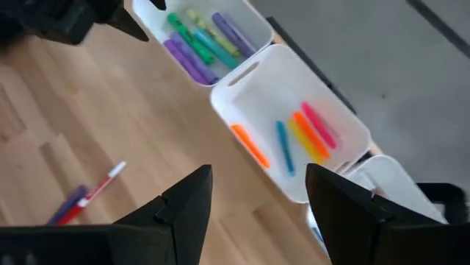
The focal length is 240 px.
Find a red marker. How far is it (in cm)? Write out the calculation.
Location: (313, 118)
Edges: (302, 102), (335, 147)
Size in pixels = √((335 - 302)² + (147 - 102)²) = 56 px
Real size ≈ 8.9 cm
Distance = focal length · real size / size in pixels = 240 · 8.9 / 56 = 38.1 cm
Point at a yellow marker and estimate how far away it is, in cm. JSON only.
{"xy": [192, 13], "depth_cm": 42.8}
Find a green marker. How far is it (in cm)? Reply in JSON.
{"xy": [204, 54], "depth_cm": 40.5}
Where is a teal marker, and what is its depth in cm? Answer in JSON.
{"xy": [203, 37], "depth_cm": 41.0}
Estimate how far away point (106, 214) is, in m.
0.366
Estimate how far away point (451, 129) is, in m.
1.238
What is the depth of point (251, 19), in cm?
36.8
